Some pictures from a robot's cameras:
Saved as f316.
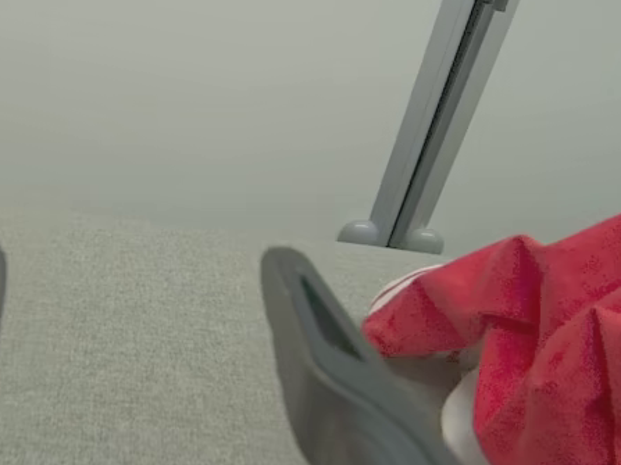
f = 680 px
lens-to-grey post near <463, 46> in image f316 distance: 695 millimetres
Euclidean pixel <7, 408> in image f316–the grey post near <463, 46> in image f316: 578 millimetres
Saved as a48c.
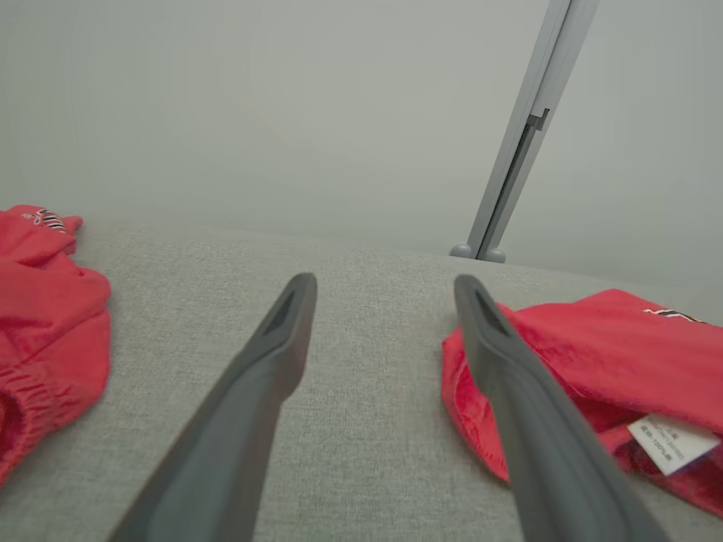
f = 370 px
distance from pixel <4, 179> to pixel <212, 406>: 819 millimetres
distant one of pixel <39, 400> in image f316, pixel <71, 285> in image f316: pixel <71, 285> in image f316
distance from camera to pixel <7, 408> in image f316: 232 millimetres
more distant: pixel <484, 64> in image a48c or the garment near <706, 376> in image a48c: pixel <484, 64> in image a48c
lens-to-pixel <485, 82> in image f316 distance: 702 millimetres
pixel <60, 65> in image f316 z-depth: 607 millimetres
